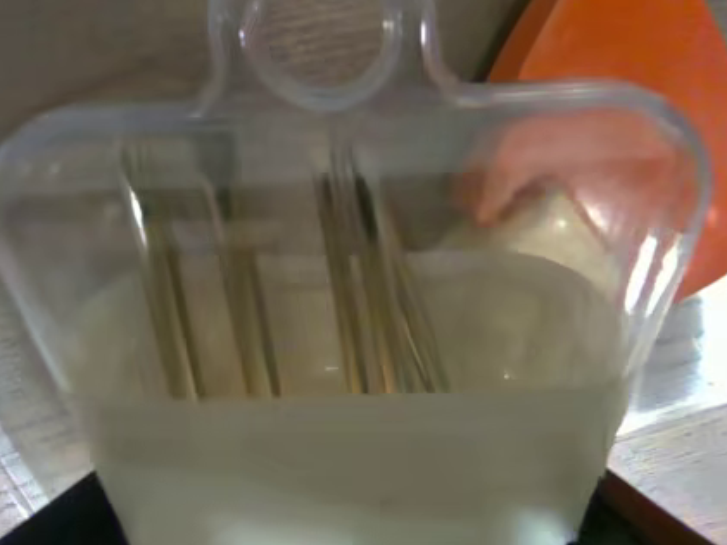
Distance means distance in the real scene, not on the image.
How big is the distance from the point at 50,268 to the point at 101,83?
0.153 ft

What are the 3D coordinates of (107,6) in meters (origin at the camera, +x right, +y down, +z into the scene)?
(-0.054, -0.057, 0.117)

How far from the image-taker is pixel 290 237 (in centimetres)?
13.7

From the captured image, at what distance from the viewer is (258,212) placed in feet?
0.439

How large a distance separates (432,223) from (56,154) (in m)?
0.089

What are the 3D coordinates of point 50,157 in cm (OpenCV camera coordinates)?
(-7.1, -2.6, 12.4)

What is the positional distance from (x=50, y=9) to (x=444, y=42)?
0.280 ft

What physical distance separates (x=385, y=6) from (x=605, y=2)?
1.87 inches

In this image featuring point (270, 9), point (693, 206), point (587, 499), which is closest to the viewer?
point (587, 499)

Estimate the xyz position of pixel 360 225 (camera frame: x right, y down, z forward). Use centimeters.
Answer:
(-0.1, -1.2, 13.7)

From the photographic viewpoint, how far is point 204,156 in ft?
0.419

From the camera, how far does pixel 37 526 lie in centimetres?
6.3

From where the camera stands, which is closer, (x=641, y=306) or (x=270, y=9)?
(x=270, y=9)

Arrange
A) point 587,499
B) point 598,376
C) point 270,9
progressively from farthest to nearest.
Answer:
1. point 598,376
2. point 270,9
3. point 587,499

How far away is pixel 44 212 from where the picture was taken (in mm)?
130

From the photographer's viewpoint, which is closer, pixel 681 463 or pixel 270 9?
pixel 270 9

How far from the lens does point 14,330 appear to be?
0.137 metres

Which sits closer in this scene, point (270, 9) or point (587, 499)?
point (587, 499)

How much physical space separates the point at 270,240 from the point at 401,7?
0.061 metres

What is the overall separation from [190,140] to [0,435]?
0.310ft

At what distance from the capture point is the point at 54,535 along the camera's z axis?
61mm

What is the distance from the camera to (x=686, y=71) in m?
0.128

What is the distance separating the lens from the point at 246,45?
4.82 inches
